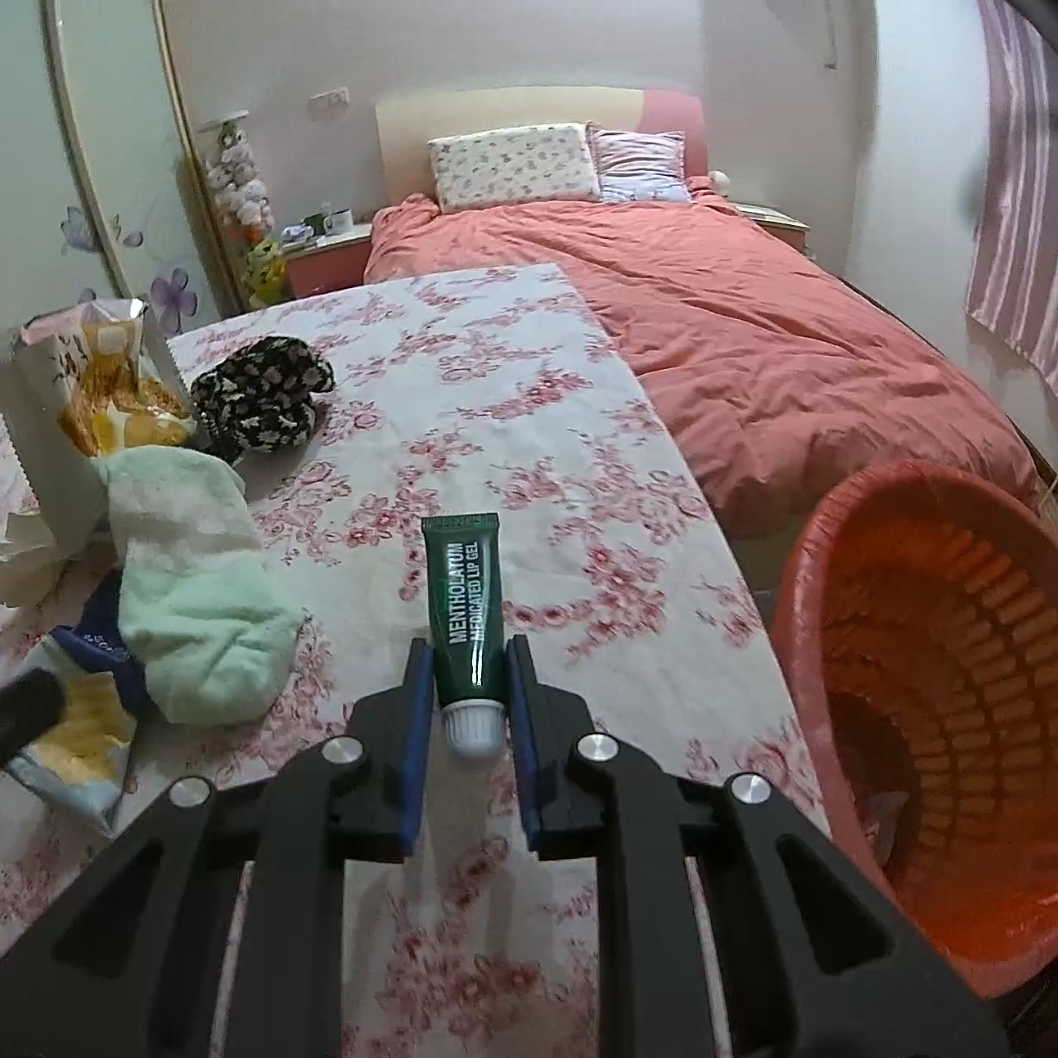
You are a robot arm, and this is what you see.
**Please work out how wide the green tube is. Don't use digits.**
Two centimetres.

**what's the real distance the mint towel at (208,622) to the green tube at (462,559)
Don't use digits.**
Nine centimetres.

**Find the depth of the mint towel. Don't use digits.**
Fifteen centimetres.

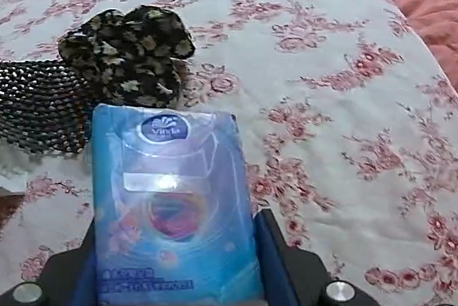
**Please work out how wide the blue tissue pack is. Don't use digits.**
Five centimetres.

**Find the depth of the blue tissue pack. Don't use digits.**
Ten centimetres.

